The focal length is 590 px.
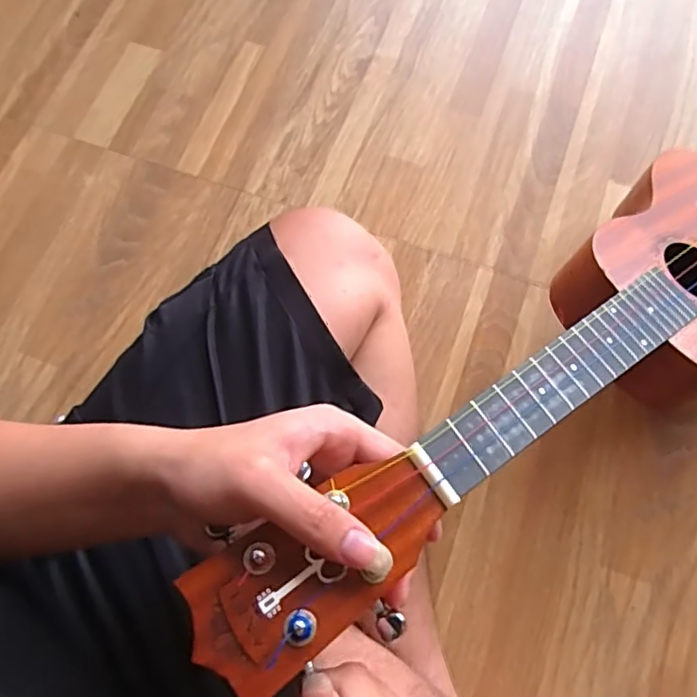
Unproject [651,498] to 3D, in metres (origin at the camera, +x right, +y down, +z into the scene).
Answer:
(0.279, 0.136, 0.534)

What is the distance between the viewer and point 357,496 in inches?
11.51

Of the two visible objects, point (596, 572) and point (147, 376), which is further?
point (596, 572)

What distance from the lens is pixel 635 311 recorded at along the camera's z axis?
390 millimetres

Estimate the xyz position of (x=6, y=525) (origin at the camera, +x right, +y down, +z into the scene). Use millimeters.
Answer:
(-173, 88, 330)

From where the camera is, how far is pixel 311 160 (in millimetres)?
655

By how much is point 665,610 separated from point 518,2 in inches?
26.54

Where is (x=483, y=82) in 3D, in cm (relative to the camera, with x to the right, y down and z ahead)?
(15.9, -31.2, 65.2)

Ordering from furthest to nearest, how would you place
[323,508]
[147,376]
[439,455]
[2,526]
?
[147,376] > [2,526] > [439,455] > [323,508]

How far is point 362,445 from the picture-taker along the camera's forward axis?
0.316 m

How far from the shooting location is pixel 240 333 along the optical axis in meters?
0.435

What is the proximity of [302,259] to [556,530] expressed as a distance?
0.332 m

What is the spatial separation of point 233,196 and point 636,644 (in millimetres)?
583

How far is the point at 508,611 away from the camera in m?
0.527

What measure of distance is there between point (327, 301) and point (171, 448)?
0.179 meters

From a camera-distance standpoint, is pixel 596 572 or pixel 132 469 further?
pixel 596 572

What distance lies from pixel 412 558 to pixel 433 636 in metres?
0.242

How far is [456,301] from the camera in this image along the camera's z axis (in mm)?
599

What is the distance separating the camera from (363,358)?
1.490ft

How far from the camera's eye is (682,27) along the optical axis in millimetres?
643

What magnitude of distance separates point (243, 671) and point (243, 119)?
0.574 meters

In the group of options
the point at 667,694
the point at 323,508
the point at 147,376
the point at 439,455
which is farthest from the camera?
the point at 667,694
